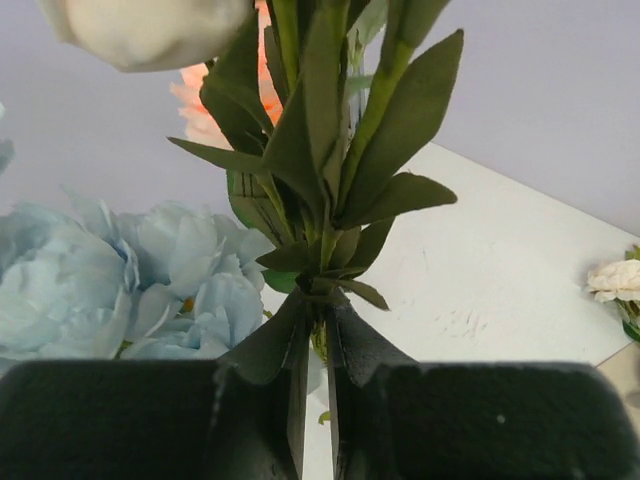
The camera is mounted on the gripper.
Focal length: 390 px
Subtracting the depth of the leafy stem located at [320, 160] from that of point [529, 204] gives 0.464 metres.
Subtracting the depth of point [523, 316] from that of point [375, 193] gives -0.382 metres.
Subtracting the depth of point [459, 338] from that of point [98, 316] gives -0.369 metres.
